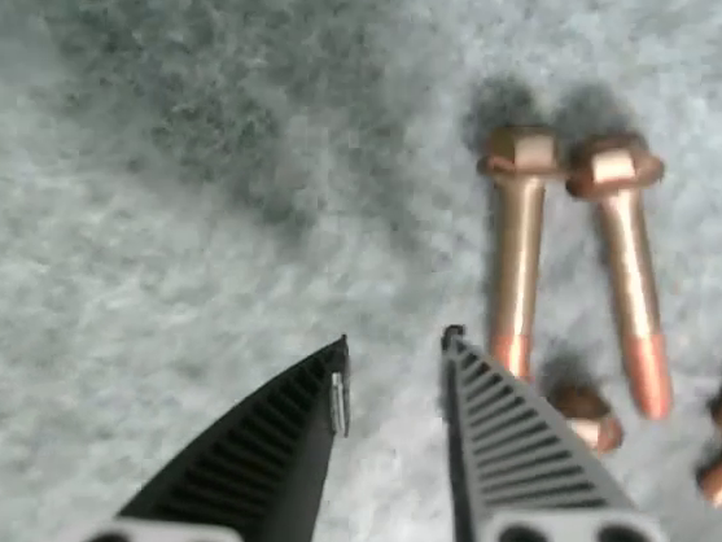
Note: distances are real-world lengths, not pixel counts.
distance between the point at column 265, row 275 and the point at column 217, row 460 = 5.6 cm
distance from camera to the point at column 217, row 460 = 9.4 cm
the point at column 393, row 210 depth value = 13.9 cm
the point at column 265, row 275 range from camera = 14.2 cm
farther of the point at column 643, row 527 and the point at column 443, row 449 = the point at column 443, row 449
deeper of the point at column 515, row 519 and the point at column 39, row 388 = the point at column 39, row 388
